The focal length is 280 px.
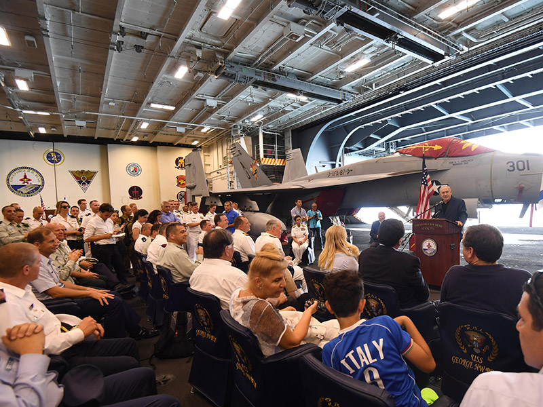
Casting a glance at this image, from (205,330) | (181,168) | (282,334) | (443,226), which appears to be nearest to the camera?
(282,334)

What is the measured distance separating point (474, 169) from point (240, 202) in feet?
26.4

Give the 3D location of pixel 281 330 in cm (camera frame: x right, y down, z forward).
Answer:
(5, 65, 140)

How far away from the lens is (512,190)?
5.14 metres

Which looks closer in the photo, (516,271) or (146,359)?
(516,271)

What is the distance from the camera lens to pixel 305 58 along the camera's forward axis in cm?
908

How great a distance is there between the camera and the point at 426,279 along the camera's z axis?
4.22 meters

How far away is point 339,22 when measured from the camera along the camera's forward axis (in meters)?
6.34

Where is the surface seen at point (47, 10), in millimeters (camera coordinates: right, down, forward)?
(-5130, -4416, 6293)

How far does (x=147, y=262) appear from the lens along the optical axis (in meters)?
3.38

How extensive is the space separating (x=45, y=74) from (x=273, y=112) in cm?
896

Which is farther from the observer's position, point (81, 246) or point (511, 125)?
point (511, 125)

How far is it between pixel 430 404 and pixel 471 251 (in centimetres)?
96

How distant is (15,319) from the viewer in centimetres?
137

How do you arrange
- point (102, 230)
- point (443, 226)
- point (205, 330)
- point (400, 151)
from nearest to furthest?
point (205, 330) < point (443, 226) < point (102, 230) < point (400, 151)

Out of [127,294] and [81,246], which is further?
[81,246]

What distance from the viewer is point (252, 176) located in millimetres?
11938

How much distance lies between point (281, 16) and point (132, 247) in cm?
658

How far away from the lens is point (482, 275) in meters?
1.65

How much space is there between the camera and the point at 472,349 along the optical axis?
5.17 feet

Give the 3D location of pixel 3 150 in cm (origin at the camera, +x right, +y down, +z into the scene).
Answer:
(-1521, -302, 1559)

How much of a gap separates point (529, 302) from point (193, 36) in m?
8.99

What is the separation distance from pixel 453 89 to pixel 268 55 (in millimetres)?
7023
